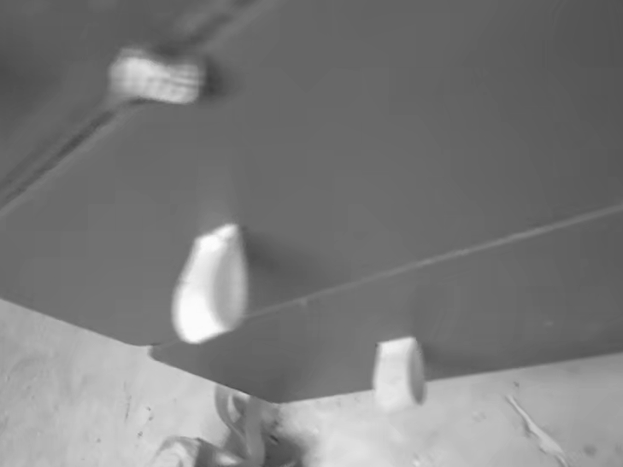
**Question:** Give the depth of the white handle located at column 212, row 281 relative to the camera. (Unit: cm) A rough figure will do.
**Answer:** 12 cm

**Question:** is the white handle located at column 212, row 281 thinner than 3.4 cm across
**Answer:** Yes

